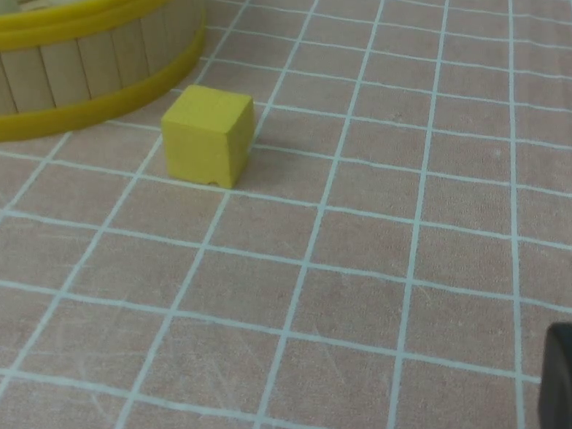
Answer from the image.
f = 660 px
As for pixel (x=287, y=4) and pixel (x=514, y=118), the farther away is pixel (x=287, y=4).
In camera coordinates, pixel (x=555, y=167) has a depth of 35.4 centimeters.
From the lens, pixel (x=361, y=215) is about 32.7 centimeters away.
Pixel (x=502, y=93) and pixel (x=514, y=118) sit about 2.8 centimeters from each other.
